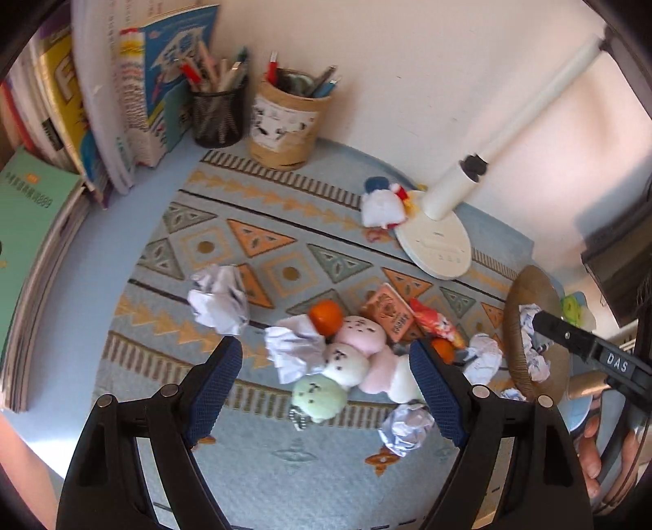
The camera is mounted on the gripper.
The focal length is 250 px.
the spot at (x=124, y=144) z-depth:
205 mm
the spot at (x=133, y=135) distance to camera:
206 mm
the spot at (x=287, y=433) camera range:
204 mm
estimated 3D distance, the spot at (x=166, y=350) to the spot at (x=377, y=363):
208 mm
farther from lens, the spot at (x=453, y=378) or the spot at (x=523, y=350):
the spot at (x=523, y=350)
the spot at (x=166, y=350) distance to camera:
199 mm
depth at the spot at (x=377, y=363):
232 mm
